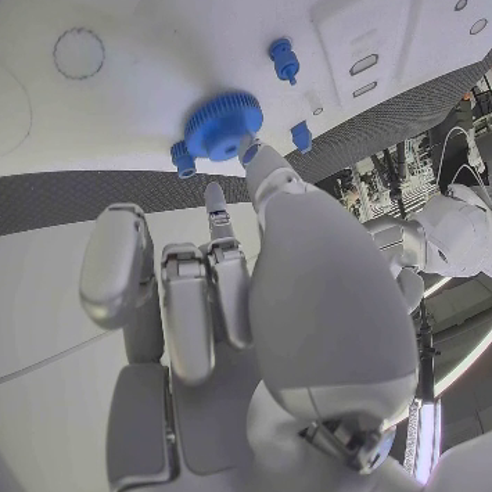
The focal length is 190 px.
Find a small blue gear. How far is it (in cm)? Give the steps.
Pixel: (216, 129)
Edge pixels: (193, 155), (253, 95)
Size in pixels = sqrt((253 - 193)^2 + (155 - 95)^2) = 85 px
True size: about 5.9 cm
Depth = focal length * true size / size in pixels = 190 * 5.9 / 85 = 13.2 cm
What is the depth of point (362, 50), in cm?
10.2
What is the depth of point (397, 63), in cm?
12.0
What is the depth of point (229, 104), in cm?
11.5
